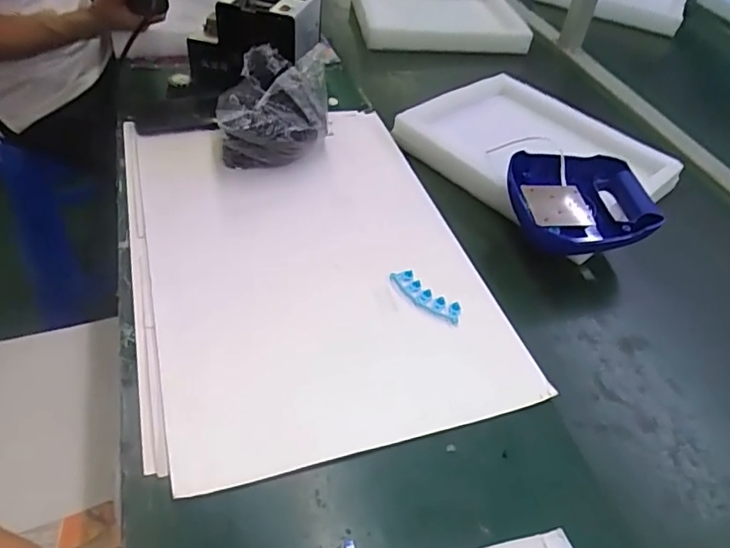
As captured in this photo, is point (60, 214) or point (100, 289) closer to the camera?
point (60, 214)

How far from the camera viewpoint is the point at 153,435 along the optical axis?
495mm

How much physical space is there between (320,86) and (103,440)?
0.68 meters

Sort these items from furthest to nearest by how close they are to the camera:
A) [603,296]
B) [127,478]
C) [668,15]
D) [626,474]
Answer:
[668,15], [603,296], [626,474], [127,478]

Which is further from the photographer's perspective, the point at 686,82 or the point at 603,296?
the point at 686,82

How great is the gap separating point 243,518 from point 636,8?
1.30 metres

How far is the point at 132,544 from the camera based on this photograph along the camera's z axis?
435 millimetres

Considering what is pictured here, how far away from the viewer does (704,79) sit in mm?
1462

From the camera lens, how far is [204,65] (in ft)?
2.87

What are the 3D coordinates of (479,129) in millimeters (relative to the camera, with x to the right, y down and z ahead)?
(198, -252, 959)

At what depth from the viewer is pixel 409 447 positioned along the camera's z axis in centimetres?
51.5

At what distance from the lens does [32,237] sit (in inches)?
66.26

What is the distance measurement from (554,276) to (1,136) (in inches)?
41.10

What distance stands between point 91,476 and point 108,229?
0.82m

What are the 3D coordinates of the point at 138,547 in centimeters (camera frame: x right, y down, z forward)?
(-17.5, 21.1, 43.3)

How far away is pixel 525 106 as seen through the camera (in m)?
0.96

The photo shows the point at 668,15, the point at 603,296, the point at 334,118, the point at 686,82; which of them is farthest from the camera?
the point at 686,82

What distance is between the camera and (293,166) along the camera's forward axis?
30.72 inches

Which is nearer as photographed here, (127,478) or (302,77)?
(127,478)

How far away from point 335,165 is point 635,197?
40.9 cm

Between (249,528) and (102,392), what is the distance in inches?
24.37

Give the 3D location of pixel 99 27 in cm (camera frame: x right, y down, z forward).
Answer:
(-46.6, -43.2, 97.2)

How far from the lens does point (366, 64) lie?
43.42 inches
